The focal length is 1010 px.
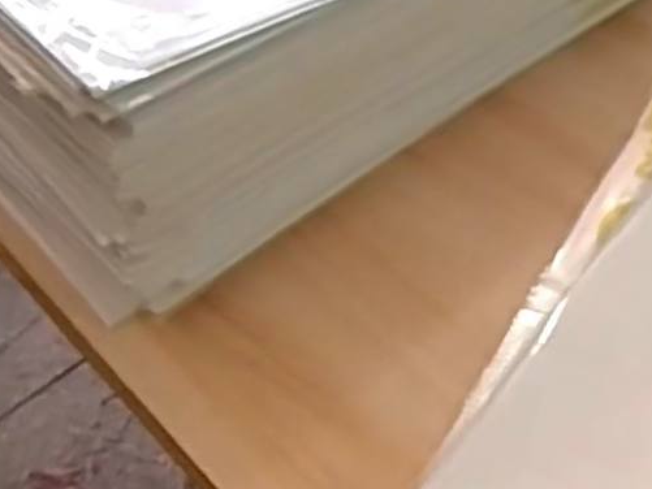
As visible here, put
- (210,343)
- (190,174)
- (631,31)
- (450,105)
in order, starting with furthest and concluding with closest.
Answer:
(631,31)
(450,105)
(210,343)
(190,174)

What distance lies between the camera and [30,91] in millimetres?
523

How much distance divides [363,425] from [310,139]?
0.17m

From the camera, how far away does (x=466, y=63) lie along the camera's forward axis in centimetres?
69.2

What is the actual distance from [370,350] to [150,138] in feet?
0.63

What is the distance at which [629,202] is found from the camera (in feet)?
2.19

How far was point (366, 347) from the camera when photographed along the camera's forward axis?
0.61 metres

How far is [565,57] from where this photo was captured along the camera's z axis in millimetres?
775

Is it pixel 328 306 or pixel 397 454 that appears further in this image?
pixel 328 306

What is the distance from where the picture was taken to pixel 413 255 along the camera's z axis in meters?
0.65

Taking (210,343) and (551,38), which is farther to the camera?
(551,38)

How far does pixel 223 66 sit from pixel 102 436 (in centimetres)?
101.9

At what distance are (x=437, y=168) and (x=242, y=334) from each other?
0.18 metres

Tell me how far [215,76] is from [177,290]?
149 millimetres

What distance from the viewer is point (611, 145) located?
0.70 meters

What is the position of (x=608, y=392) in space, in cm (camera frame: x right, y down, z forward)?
(16.5, 8.6, 58.7)

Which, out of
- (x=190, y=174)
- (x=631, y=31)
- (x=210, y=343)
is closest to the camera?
(x=190, y=174)

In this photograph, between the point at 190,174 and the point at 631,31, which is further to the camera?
the point at 631,31

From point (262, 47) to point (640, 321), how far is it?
0.29m

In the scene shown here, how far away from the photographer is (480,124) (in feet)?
2.36

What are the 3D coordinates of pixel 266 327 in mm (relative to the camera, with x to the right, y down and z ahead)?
(-36, 49, 615)

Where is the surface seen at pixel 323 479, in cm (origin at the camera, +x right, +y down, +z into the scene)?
(-0.1, 12.4, 54.7)

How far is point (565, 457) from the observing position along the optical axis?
56.1 cm
